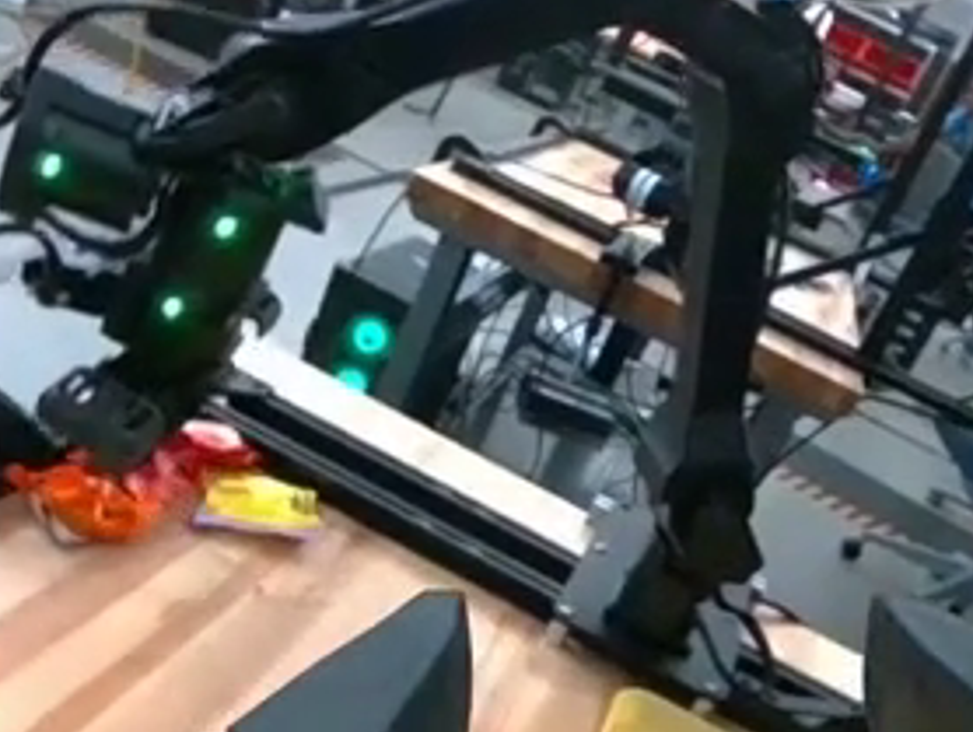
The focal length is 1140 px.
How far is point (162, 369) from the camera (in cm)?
60.7
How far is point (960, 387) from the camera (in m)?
1.915
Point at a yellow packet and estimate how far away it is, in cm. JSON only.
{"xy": [246, 502], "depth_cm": 72.0}
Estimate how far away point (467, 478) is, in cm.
89.4
